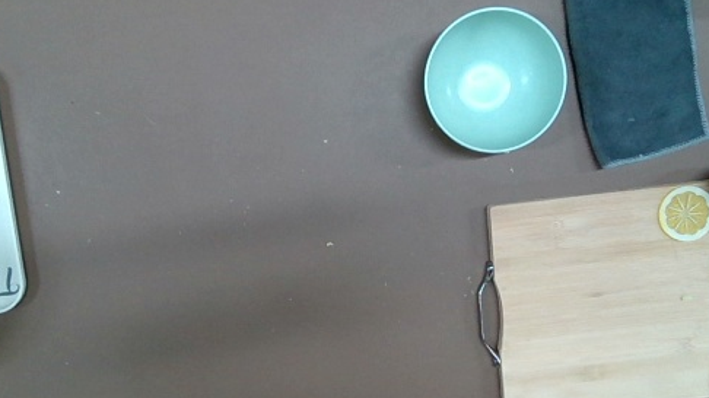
### The pale green bowl seen at (x=495, y=66) doesn't move. Which way, right or left, does the cutting board seen at (x=611, y=303) need to travel in the image to reach it?
left

### Is the pale green bowl seen at (x=495, y=66) too wide for gripper fingers that max out at 0.07m? Write 1 for yes and 0 for no.
1

### As seen in the frame, should the pale green bowl seen at (x=495, y=66) be carried up or down to reach the cutting board seen at (x=611, y=303)?
down

